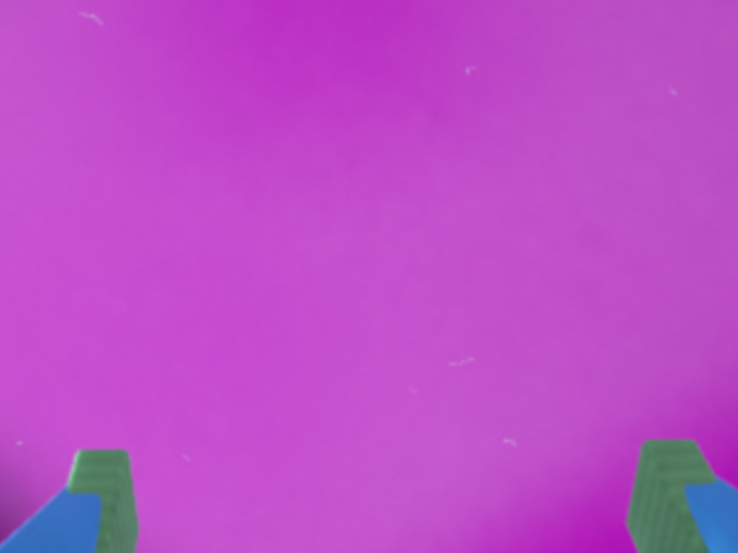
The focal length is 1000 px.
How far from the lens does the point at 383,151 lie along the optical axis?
0.20 m

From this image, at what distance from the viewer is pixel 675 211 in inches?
8.31

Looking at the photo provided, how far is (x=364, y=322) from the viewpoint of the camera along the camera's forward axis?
0.715 feet

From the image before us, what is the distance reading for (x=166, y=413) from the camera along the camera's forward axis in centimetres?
22.5

